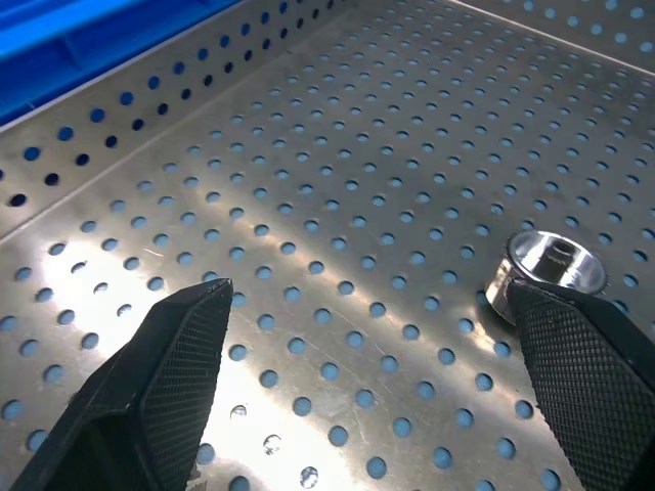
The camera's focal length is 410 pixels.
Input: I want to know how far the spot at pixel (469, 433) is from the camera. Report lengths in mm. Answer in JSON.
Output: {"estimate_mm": 143}
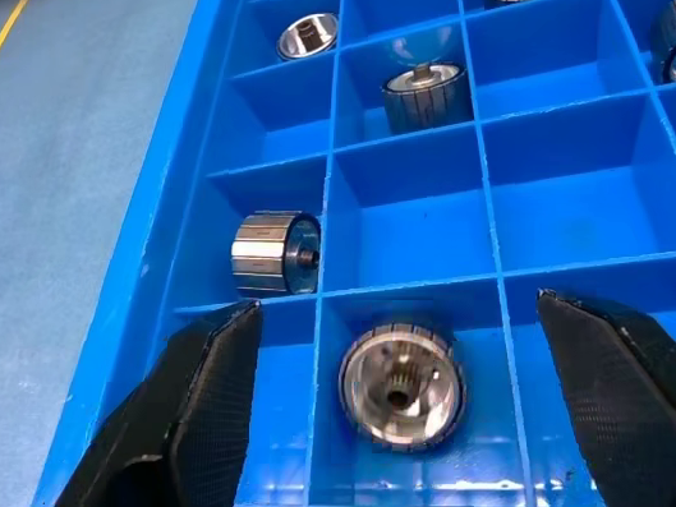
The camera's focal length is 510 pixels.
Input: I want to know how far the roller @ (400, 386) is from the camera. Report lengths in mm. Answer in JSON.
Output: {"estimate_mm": 144}
